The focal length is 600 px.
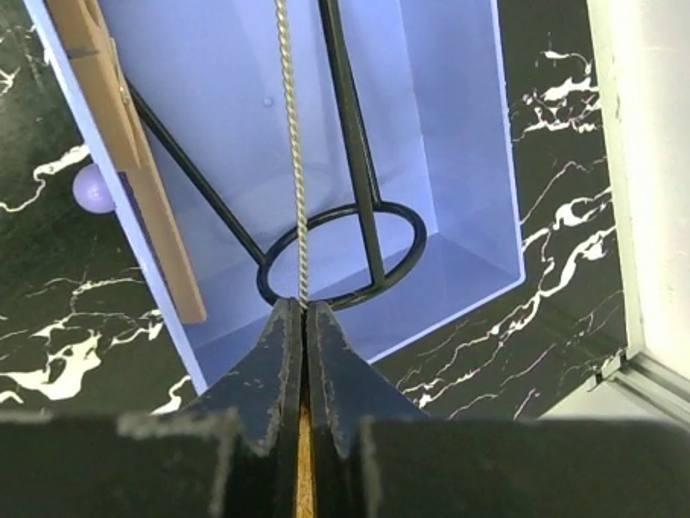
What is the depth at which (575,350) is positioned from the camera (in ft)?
1.565

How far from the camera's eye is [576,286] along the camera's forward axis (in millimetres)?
448

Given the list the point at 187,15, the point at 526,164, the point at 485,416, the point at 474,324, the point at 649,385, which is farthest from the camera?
the point at 649,385

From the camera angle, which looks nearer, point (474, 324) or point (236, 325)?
point (236, 325)

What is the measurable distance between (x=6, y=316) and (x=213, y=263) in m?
0.096

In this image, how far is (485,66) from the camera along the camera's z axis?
0.253 m

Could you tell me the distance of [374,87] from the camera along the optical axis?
30.0 centimetres

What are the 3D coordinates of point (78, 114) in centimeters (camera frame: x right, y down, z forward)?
(-8.2, -4.4, 17.6)

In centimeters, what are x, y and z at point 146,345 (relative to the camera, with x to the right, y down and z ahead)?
(-10.1, 4.4, 29.8)

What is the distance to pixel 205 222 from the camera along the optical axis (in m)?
0.284

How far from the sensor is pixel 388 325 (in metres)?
0.292

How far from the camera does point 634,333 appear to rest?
520 millimetres

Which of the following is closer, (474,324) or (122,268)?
(122,268)

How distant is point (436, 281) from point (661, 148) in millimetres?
212

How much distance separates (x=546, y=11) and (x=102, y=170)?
0.897ft

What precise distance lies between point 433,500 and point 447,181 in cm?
29.5

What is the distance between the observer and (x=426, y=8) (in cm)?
27.3

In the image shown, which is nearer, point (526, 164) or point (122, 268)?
point (122, 268)

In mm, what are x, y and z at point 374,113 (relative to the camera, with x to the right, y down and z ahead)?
(15, -75, 306)

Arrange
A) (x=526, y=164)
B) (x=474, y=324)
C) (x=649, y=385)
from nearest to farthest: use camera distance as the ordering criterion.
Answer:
1. (x=526, y=164)
2. (x=474, y=324)
3. (x=649, y=385)

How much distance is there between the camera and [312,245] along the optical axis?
12.47 inches

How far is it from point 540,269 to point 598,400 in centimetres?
19.7

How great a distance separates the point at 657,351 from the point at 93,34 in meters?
0.518
